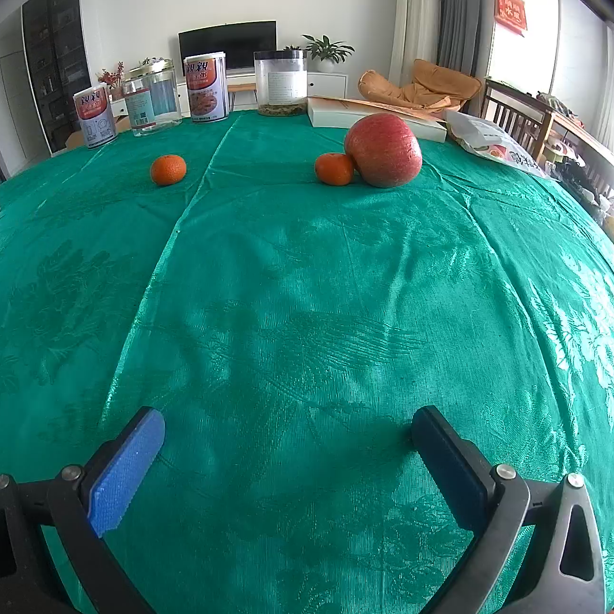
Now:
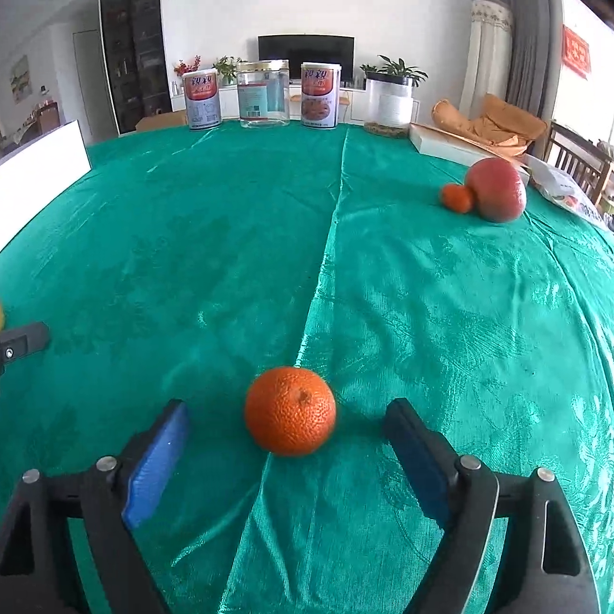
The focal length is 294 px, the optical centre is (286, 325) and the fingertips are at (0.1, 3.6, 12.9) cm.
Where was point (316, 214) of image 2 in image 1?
[162, 225]
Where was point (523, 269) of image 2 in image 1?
[419, 238]
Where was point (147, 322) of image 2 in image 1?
[12, 376]
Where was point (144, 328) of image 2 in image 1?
[10, 382]
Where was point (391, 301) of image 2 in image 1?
[212, 318]
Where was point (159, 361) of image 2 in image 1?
[16, 415]
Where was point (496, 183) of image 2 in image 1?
[377, 142]
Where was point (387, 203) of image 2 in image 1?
[247, 193]
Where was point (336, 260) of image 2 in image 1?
[165, 278]
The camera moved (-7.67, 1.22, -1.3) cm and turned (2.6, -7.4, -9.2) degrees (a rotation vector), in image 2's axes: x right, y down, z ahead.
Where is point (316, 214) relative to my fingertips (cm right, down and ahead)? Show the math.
In image 1: (162, 225)
Lens distortion: too large to triangulate
Depth ~ 21.7 cm
Right of the camera ~ 2.3 cm
Down from the camera ~ -8.7 cm
Offset = (right, down, depth) - fingertips = (2.3, -8.7, 21.7) - (0.1, 3.6, 12.9) = (2.2, -12.3, 8.8) cm
Between the fingers? no
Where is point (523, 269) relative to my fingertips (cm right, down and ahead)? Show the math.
In image 1: (419, 238)
Lens distortion: too large to triangulate
Depth ~ 18.4 cm
Right of the camera ~ 20.1 cm
Down from the camera ~ -4.7 cm
Offset = (right, down, depth) - fingertips = (20.1, -4.7, 18.4) - (0.1, 3.6, 12.9) = (20.0, -8.3, 5.5) cm
Between the fingers? no
